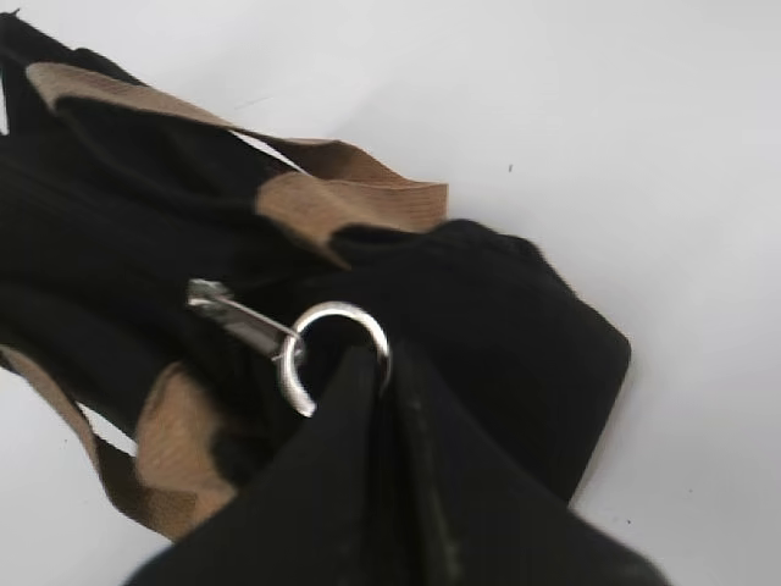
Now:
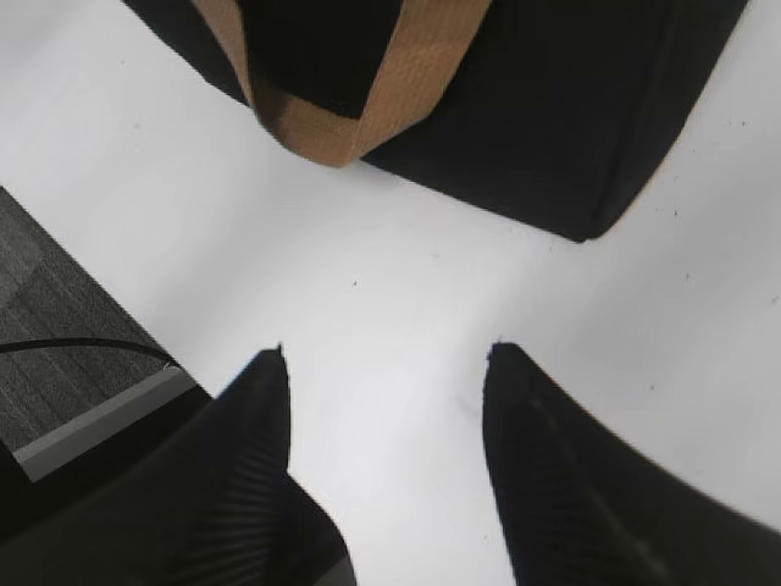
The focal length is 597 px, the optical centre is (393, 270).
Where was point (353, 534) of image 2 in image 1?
out of view
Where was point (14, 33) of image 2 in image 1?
out of view
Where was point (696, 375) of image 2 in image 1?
out of view
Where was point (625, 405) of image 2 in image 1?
out of view
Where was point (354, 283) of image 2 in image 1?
out of view
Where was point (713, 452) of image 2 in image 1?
out of view
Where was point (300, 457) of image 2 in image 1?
out of view
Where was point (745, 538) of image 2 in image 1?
on the gripper
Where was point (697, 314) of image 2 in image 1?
out of view
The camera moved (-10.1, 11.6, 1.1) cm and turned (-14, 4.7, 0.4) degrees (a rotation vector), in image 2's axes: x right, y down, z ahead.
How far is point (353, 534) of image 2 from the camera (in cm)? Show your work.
Same point in image 1: out of view, so can't triangulate
Depth by eye ~ 30.6 cm
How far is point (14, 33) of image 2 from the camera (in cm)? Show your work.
Same point in image 1: out of view, so can't triangulate
Depth by eye ~ 40.5 cm
